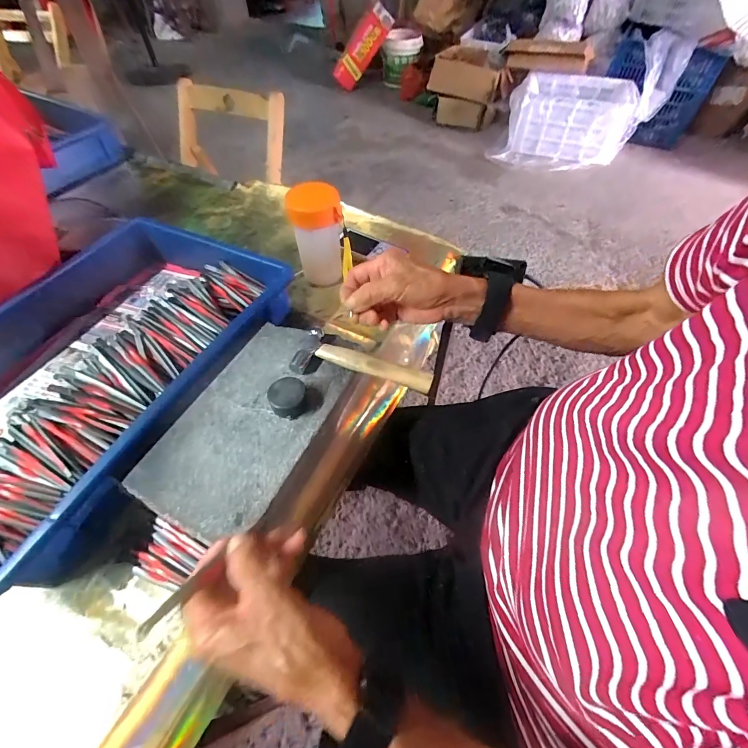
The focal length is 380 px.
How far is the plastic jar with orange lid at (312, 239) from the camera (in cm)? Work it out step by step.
Edge pixels: (309, 181), (325, 287)
Real span ~ 15.4 cm
Span in the image = sqrt((325 - 309)**2 + (287 - 181)**2) = 107 px
Distance = focal length * real span / span in the image = 380 * 15.4 / 107 = 54.7 cm
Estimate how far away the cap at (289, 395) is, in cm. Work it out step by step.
Edge pixels: (287, 376), (287, 418)
Real span ~ 4.3 cm
Span in the image = 418 - 376 = 42 px
Distance = focal length * real span / span in the image = 380 * 4.3 / 42 = 38.9 cm
